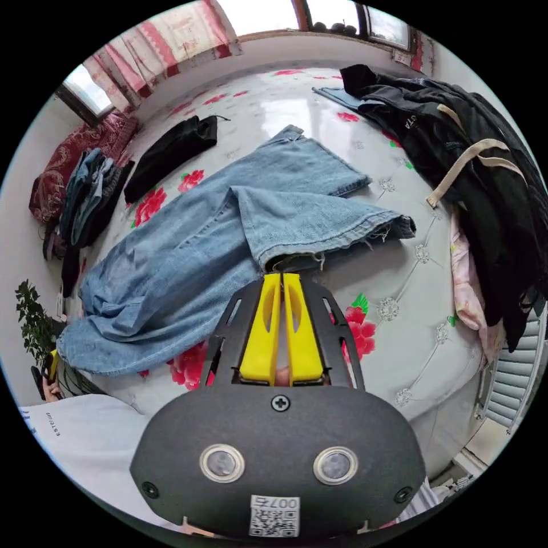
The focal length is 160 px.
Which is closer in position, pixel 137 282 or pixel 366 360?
pixel 366 360

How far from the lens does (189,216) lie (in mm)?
286

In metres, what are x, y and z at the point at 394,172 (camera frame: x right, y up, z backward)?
(0.246, 0.222, -0.233)

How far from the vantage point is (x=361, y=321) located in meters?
0.201

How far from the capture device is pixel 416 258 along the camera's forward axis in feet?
0.652

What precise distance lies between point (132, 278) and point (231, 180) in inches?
12.29

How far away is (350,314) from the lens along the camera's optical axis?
206 millimetres

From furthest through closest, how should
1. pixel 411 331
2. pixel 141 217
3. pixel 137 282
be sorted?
pixel 141 217 → pixel 137 282 → pixel 411 331

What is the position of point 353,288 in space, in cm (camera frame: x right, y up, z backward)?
(11.0, -1.2, -21.2)

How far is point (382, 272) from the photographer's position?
0.207 metres

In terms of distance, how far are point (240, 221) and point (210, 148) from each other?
0.331 m

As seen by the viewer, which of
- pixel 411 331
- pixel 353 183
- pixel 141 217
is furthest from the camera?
pixel 141 217

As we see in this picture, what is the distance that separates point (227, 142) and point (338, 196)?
352 millimetres

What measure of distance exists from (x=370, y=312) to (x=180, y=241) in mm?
350

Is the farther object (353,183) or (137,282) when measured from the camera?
(137,282)

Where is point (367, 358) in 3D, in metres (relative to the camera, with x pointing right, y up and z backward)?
(0.129, -0.111, -0.188)

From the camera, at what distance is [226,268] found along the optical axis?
0.228 meters

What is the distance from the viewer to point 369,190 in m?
0.235

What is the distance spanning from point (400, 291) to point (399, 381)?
0.138 meters

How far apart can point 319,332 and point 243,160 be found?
360mm

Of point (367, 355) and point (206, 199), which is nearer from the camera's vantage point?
point (367, 355)

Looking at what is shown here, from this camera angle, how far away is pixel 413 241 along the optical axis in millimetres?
204

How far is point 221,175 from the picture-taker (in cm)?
28.8
